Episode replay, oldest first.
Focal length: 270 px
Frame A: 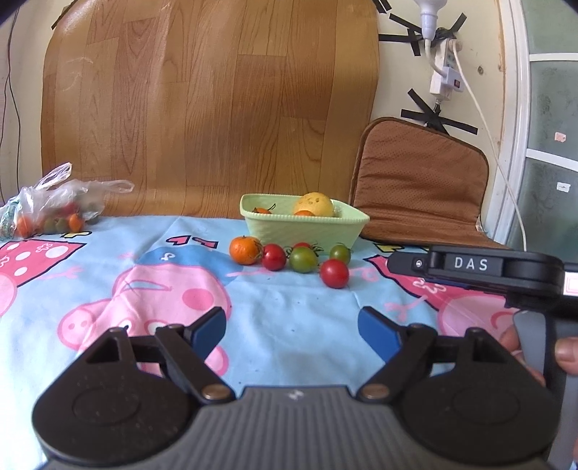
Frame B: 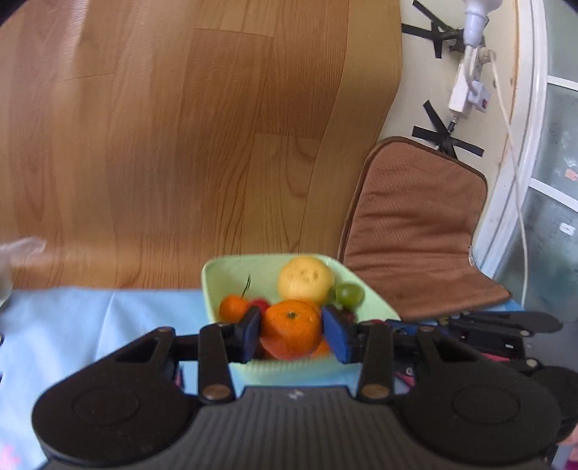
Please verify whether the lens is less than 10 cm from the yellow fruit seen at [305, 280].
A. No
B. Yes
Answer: A
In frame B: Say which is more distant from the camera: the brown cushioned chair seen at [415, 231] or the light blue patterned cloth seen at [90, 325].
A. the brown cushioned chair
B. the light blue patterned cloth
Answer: A
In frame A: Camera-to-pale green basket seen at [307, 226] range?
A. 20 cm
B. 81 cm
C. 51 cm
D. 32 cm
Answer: D
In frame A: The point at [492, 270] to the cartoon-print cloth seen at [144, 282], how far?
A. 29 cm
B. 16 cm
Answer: A
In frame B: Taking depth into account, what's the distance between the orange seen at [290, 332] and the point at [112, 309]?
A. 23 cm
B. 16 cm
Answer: A
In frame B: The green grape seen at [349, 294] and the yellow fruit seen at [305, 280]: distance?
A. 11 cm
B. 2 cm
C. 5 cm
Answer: C
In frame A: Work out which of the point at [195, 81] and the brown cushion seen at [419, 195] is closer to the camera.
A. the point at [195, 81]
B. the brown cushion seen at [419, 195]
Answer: A
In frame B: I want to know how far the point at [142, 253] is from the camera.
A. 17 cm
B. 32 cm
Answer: B
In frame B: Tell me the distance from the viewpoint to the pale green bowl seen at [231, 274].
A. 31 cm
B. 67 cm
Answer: A
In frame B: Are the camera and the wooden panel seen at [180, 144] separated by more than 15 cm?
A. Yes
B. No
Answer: A
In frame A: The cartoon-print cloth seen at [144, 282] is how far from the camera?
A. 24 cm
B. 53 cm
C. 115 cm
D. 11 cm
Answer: A
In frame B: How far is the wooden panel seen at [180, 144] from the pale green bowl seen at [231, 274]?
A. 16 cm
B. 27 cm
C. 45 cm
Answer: A
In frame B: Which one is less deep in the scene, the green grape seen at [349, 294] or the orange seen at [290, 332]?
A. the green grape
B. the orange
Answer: B
